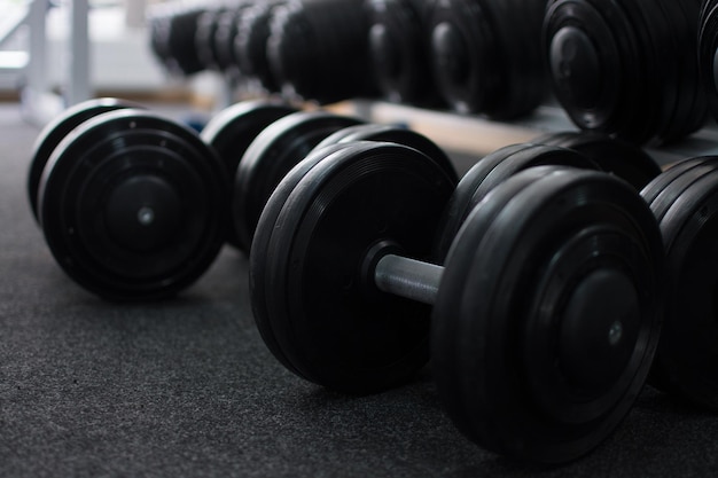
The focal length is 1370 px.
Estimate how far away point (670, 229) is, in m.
1.154
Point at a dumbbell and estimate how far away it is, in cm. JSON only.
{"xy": [488, 297], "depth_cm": 99.4}
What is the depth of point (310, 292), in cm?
116.2
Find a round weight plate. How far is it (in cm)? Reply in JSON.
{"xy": [548, 313], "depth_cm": 101.5}
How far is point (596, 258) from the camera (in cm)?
103.6
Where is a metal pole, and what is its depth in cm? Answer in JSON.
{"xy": [408, 277], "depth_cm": 115.5}
